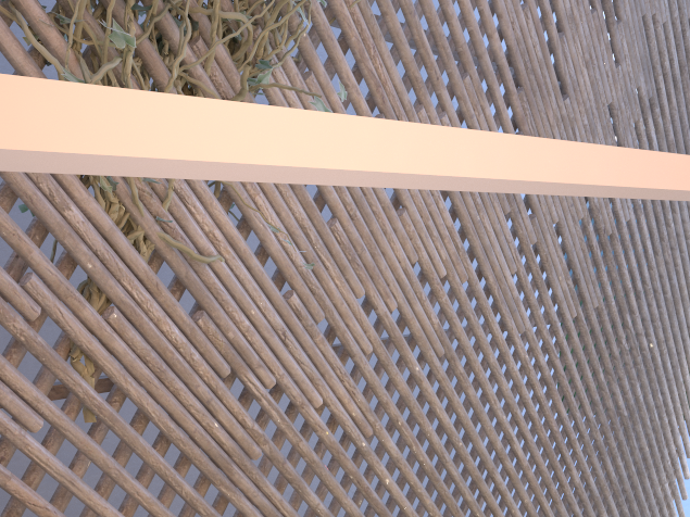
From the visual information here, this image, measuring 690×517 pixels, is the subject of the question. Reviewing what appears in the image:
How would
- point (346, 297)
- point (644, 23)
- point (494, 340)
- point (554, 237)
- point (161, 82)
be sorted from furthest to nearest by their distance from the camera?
point (644, 23) → point (554, 237) → point (494, 340) → point (346, 297) → point (161, 82)

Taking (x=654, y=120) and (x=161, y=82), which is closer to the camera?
(x=161, y=82)

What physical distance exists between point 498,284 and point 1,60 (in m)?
1.72

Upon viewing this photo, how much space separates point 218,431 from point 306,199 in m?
0.60

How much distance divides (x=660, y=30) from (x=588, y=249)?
2.80 ft

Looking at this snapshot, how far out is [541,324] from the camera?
336 centimetres

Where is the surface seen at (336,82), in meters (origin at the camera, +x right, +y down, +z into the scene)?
(-0.04, -0.68, 4.43)

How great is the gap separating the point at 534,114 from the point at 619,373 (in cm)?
126

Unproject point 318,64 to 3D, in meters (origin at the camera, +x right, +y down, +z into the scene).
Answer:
(-0.06, -0.40, 2.39)

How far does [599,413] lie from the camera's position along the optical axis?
383 centimetres

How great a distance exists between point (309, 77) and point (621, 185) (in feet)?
7.12

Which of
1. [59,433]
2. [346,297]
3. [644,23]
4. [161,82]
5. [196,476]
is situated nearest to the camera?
[59,433]

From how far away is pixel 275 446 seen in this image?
2188mm

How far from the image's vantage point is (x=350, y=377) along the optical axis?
8.02 feet

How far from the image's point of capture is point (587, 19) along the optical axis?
3.58 metres

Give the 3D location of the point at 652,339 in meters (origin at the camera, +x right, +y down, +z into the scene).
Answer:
(1.37, 0.34, 4.27)

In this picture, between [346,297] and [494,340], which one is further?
[494,340]

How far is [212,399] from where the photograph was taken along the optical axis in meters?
2.02

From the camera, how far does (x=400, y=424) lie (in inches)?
103

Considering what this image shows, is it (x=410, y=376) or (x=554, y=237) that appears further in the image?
(x=554, y=237)

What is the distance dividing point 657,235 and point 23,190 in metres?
3.13

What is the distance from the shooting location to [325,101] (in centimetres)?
240

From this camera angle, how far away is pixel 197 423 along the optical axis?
199cm
